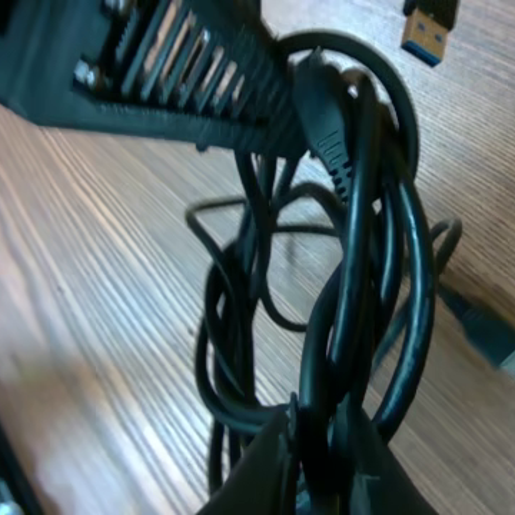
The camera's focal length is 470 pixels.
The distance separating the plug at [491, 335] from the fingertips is 16.5 centimetres.
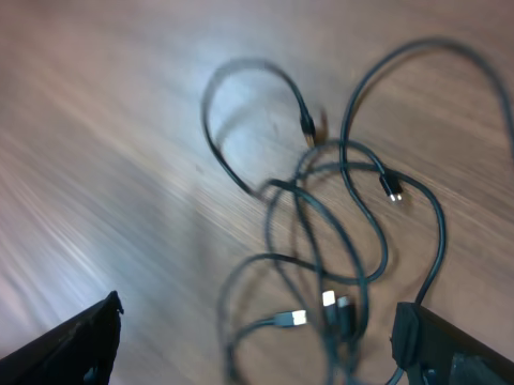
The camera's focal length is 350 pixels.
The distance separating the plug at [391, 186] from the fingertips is 26.6 centimetres.
